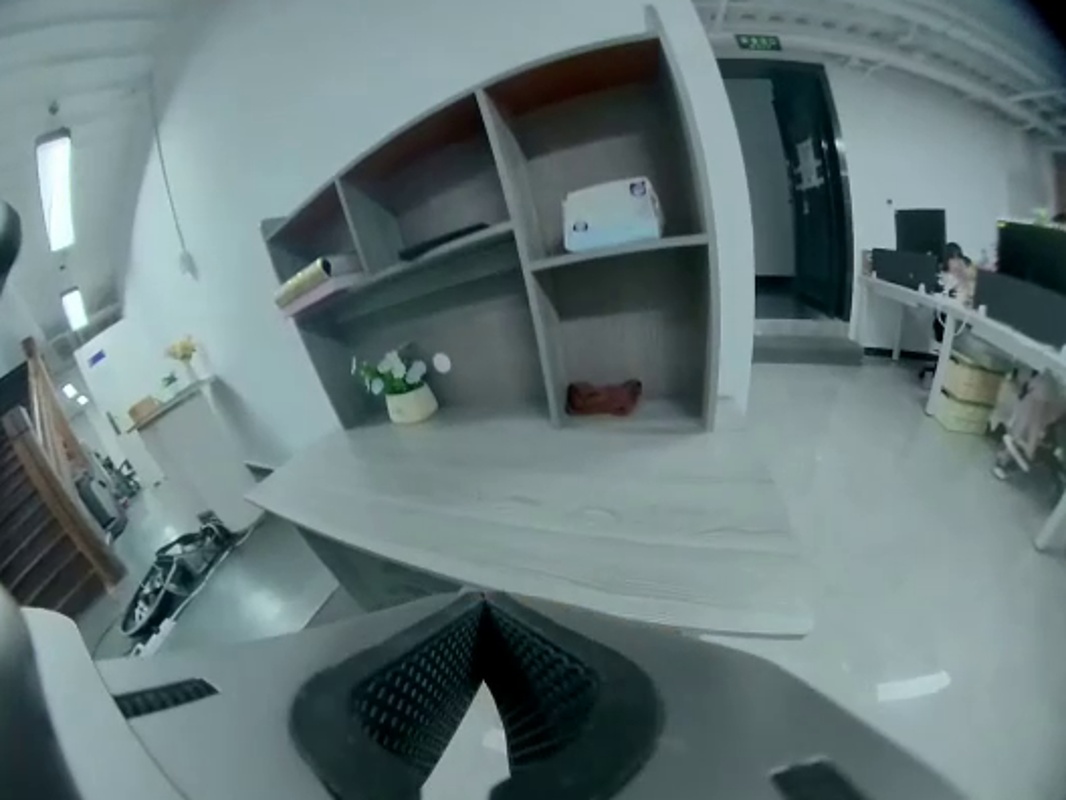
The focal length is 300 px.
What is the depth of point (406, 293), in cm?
62.6
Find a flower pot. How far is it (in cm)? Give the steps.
Location: (412, 407)
Endpoints: (388, 412), (434, 398)
Apparent size = √((434 - 388)² + (412 - 398)²) = 48 px
Real size ≈ 11.9 cm
Depth = focal length × real size / apparent size = 300 × 11.9 / 48 = 74.4 cm
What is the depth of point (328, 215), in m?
0.543
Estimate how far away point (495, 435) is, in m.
0.562
